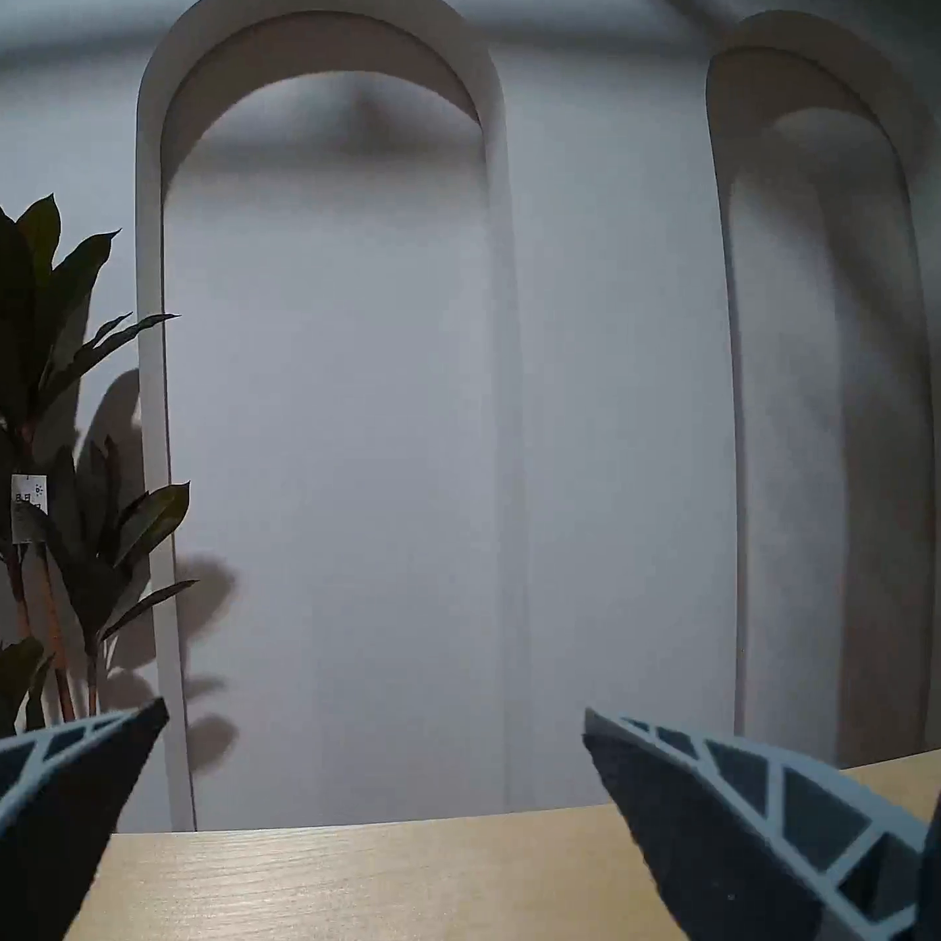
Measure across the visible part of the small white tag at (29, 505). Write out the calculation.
Physical size ≈ 12.3 cm
Edge pixels: (29, 474), (29, 541)
Size in pixels = 541 - 474 = 67 px
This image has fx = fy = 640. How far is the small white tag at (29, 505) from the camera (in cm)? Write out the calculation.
Depth = focal length × physical size / size in pixels = 640 × 12.3 / 67 = 117.5 cm
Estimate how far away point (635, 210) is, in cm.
136.7
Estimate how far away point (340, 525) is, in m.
1.53
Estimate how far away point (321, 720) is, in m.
1.55
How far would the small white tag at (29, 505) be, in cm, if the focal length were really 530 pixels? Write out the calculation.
Depth = focal length × physical size / size in pixels = 530 × 12.3 / 67 = 97.3 cm
